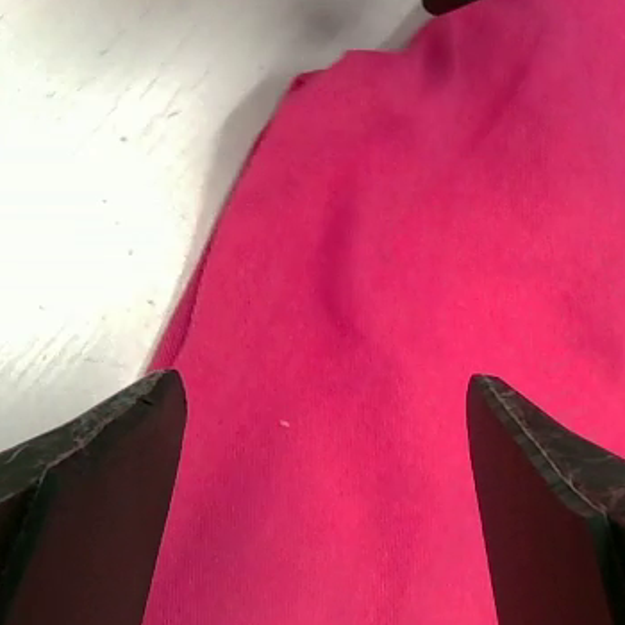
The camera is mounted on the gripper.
the pink cloth at x=545, y=197 left/right of gripper ... right
axial distance tip to the pink cloth at x=545, y=197 (inches) ... 6.9
